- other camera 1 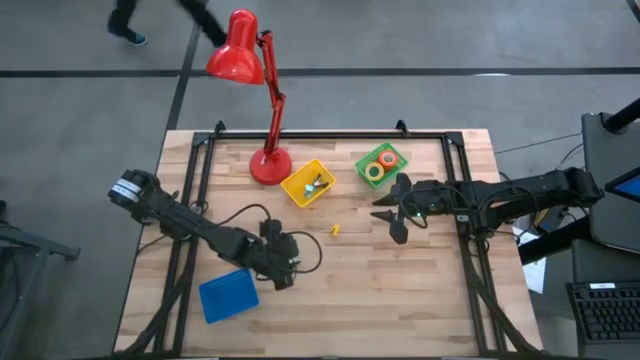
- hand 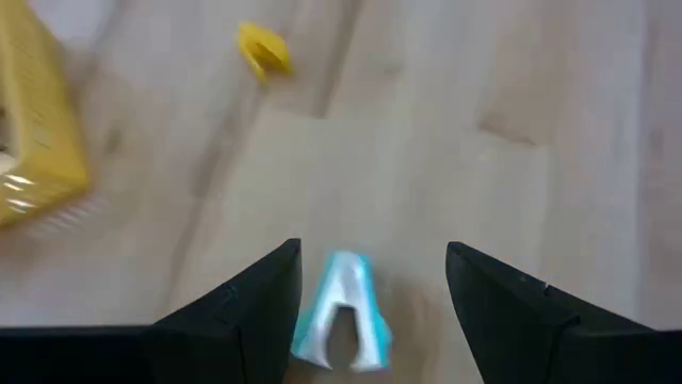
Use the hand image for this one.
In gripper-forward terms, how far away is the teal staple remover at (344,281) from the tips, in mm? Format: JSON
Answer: {"answer_mm": 67}
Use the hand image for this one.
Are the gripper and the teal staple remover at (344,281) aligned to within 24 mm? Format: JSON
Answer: {"answer": false}
